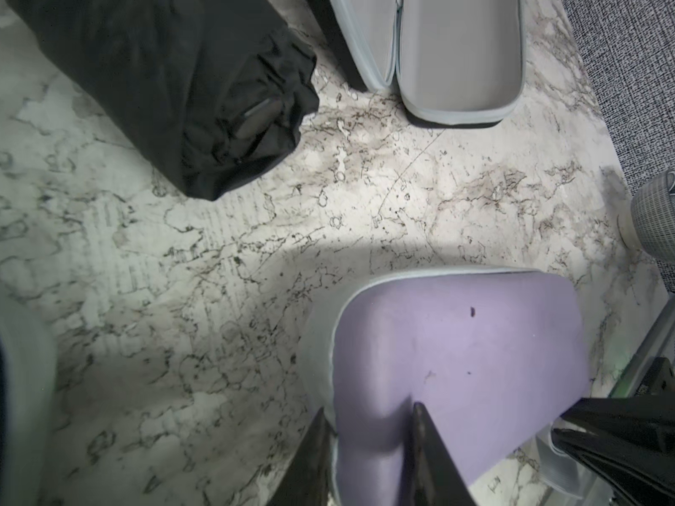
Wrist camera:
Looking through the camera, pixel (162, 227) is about 11.5cm away.
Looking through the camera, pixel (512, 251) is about 22.3cm away.
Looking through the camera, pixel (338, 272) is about 14.7cm away.
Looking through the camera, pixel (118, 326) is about 10.4cm away.
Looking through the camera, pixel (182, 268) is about 11.5cm away.
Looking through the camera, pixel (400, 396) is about 8.5cm away.
